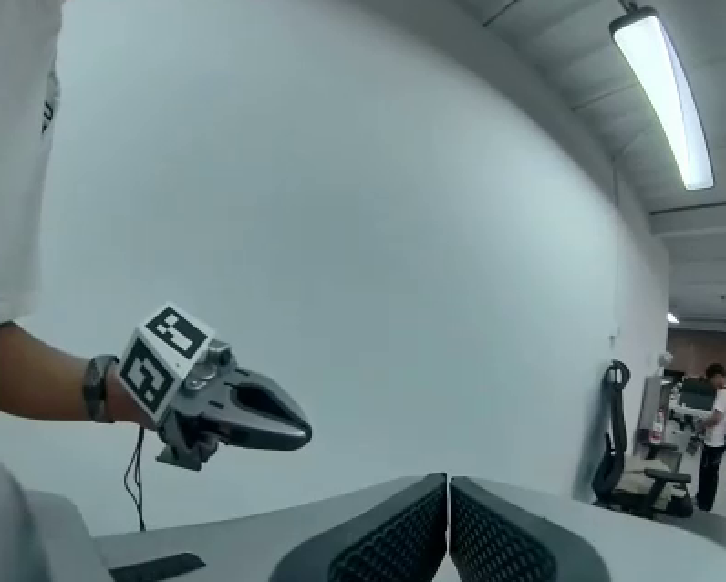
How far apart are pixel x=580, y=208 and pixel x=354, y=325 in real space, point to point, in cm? roughly 129.1 cm
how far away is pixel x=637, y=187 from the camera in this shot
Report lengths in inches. Depth: 57.8 in.
